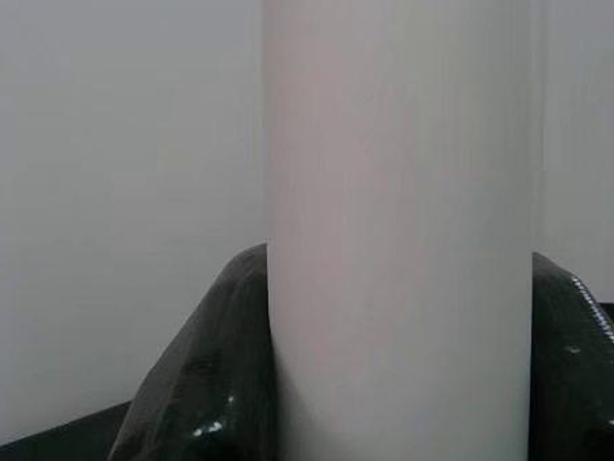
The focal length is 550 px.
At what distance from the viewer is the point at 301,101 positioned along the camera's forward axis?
64mm

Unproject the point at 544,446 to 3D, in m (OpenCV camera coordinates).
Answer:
(0.026, 0.024, 0.059)

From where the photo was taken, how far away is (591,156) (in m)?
0.775

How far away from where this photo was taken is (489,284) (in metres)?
0.061

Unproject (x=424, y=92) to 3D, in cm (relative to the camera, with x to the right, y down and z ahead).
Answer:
(1.3, -1.5, 5.8)

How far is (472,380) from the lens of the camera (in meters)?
0.060

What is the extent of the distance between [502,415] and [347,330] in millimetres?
20

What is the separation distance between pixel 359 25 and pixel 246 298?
0.036 m

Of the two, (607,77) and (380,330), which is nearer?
(380,330)

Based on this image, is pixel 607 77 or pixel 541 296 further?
pixel 607 77

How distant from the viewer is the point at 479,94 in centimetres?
6.0

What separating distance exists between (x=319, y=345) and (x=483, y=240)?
0.022 metres

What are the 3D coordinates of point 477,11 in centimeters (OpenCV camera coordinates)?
(1.9, -2.4, 5.9)

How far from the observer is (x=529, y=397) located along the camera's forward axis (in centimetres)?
6.3

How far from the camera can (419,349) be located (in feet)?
0.193

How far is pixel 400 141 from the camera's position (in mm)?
59

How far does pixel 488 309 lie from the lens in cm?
6.1

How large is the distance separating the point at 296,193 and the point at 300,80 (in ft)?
0.043

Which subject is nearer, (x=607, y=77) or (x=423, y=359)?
(x=423, y=359)

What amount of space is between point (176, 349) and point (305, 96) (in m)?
0.033
